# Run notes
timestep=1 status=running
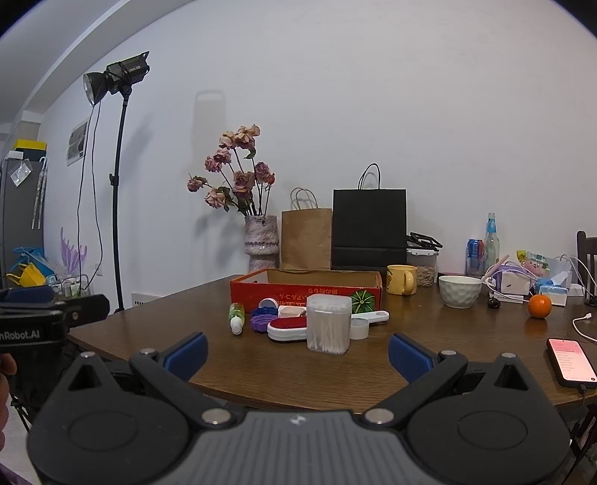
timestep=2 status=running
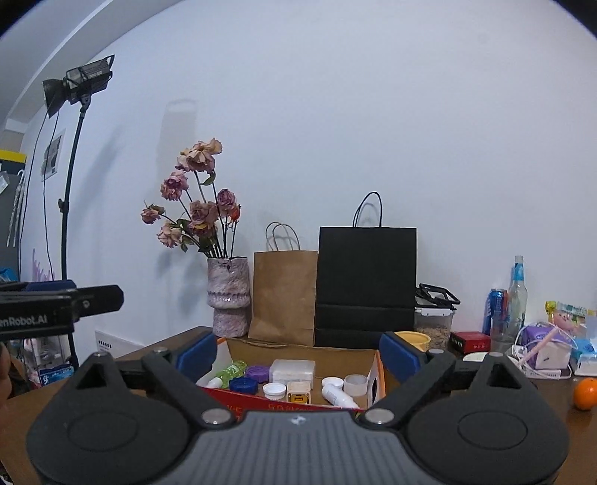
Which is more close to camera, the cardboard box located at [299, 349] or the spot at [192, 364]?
spot at [192, 364]
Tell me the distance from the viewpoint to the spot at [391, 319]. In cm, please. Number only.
65.8
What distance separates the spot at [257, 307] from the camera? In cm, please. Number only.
83.0
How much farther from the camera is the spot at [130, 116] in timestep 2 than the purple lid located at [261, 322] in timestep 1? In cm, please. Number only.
55.2
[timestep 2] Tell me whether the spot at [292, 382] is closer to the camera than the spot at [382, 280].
Yes.
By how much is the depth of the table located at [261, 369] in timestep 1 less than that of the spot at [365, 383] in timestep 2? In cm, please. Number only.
10.6
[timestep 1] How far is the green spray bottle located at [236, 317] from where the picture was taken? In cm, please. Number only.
49.8
